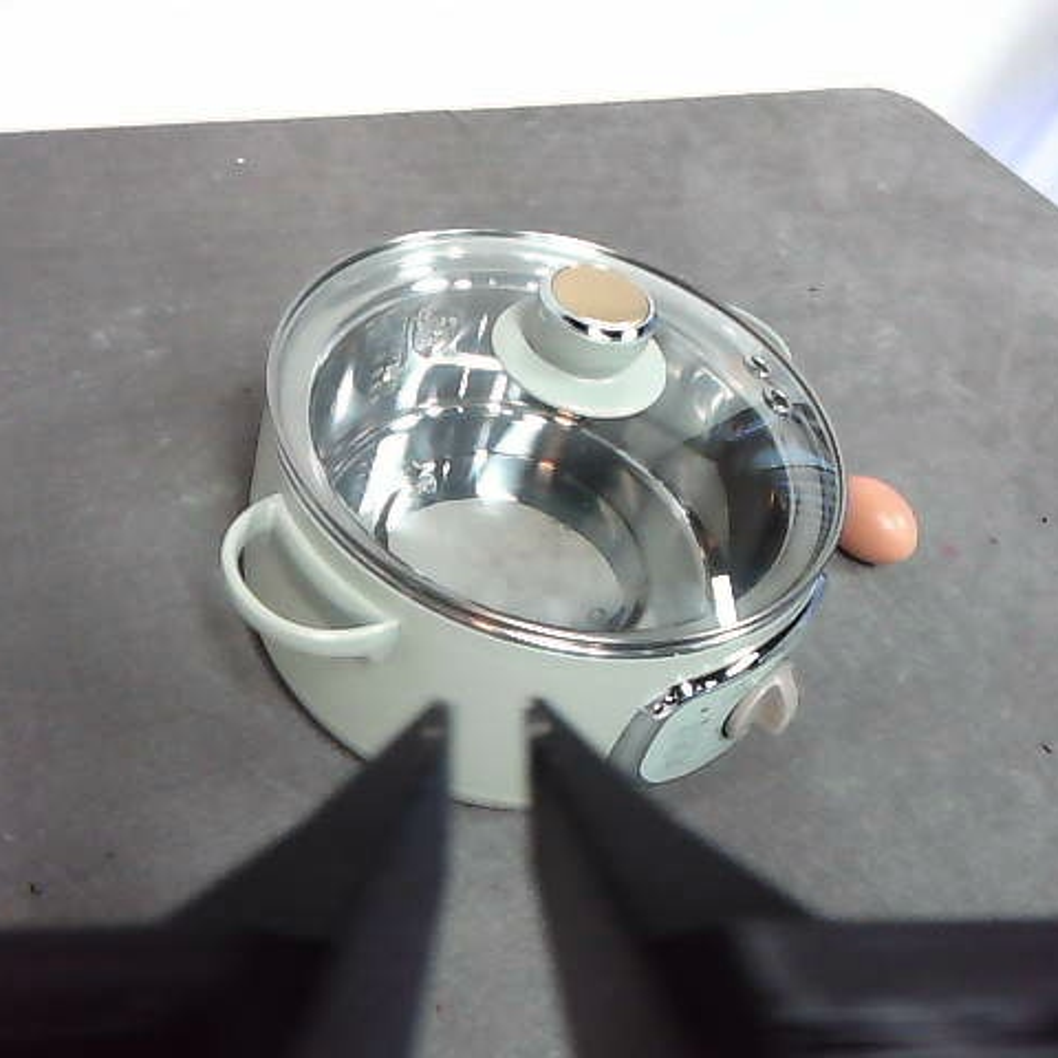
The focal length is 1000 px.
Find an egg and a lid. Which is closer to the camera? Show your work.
Egg: pixel (880, 523), depth ~ 56.9 cm
Lid: pixel (563, 446), depth ~ 51.3 cm
Compare the depths: 51.3 < 56.9
Closer to the camera: lid
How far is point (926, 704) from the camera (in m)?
0.530
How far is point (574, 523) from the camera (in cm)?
53.1
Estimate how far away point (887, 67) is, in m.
1.067
